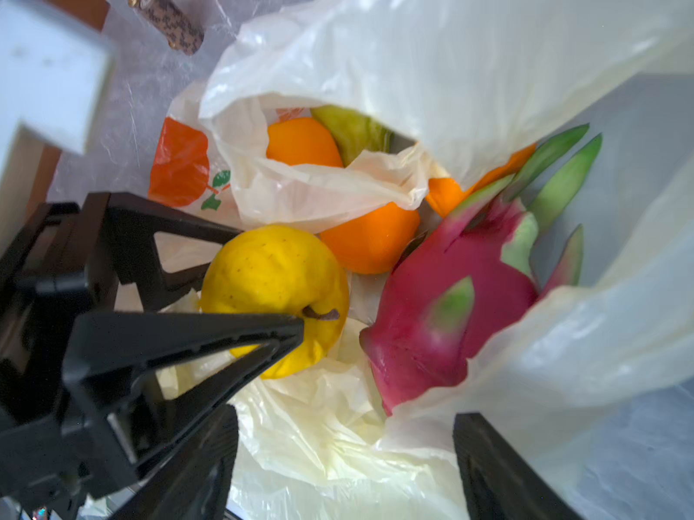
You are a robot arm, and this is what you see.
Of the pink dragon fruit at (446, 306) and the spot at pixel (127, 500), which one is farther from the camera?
The pink dragon fruit at (446, 306) is more distant.
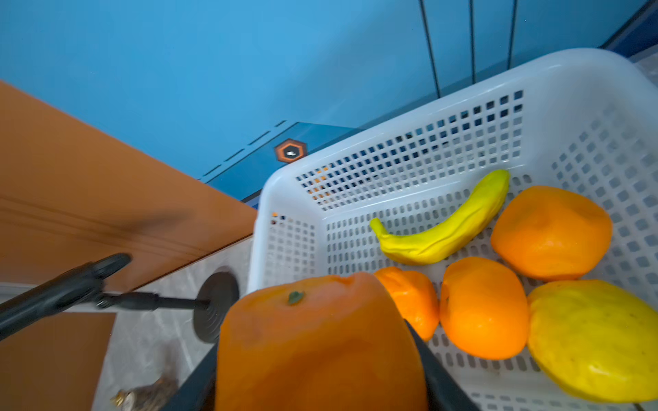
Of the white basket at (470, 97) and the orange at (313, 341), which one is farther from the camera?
The white basket is more distant.
